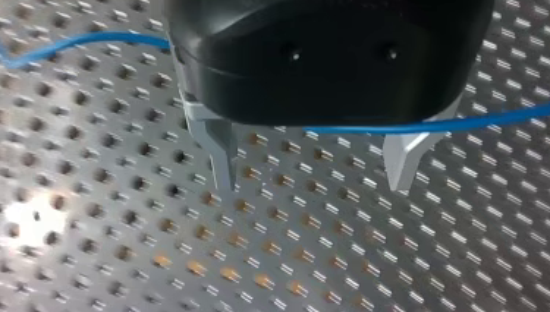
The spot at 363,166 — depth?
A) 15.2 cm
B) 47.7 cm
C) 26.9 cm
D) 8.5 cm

C)

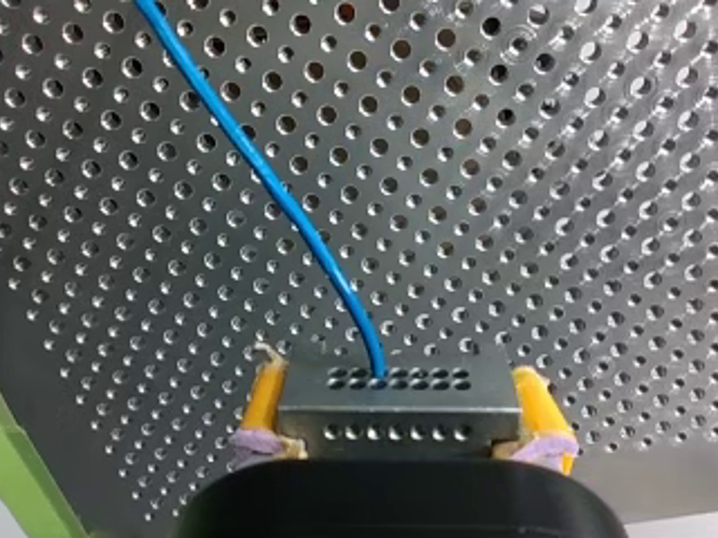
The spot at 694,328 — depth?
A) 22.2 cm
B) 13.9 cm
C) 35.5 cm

C)

